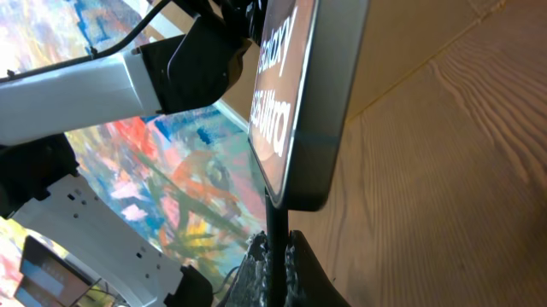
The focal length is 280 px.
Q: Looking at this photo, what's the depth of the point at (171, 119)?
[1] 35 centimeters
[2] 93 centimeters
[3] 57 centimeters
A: [2]
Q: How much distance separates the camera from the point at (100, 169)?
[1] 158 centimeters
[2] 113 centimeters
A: [2]
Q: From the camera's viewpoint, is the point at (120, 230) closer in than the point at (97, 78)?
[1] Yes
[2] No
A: [2]
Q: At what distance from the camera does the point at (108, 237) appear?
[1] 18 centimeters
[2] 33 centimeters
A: [2]
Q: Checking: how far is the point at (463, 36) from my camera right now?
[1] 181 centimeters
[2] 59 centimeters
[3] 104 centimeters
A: [2]
